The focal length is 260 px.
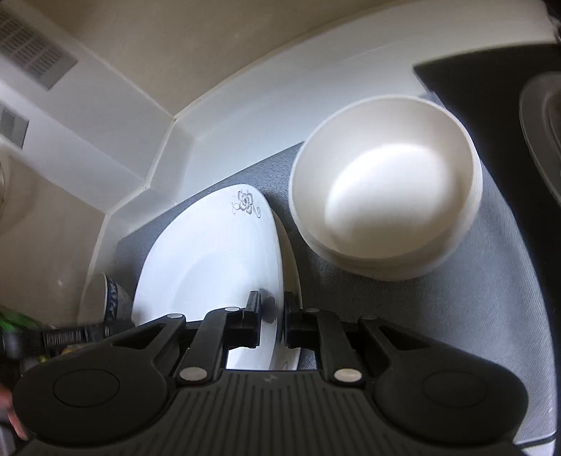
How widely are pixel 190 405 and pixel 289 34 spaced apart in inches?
14.98

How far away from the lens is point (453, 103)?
0.597ft

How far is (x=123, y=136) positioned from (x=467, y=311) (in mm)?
421

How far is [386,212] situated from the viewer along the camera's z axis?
6.82 inches

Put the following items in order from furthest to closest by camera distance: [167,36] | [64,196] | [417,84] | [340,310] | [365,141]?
[64,196]
[167,36]
[417,84]
[365,141]
[340,310]

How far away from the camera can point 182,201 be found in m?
0.339

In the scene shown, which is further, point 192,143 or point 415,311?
point 192,143

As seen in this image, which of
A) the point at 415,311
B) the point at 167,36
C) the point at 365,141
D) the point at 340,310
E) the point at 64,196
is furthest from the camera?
the point at 64,196

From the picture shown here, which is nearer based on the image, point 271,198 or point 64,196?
point 271,198

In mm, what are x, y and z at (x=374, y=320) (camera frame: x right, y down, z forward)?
(33, 32, 85)

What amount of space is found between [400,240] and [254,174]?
16.7cm

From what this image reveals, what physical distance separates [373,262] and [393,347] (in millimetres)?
66

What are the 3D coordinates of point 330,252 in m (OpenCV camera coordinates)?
(0.027, 0.013, 0.138)

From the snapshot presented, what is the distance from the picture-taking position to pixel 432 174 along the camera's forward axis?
0.536ft

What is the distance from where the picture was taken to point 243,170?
0.288m

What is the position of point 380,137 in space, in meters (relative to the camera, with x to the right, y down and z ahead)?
(0.075, -0.069, 0.183)

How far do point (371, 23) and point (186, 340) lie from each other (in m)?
0.376

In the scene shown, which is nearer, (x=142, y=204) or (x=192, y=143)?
(x=142, y=204)

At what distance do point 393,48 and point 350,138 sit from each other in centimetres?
20.6

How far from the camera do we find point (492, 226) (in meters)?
0.129

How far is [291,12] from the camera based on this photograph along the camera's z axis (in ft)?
0.836

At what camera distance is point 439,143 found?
0.146m

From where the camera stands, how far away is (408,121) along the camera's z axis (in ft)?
0.515
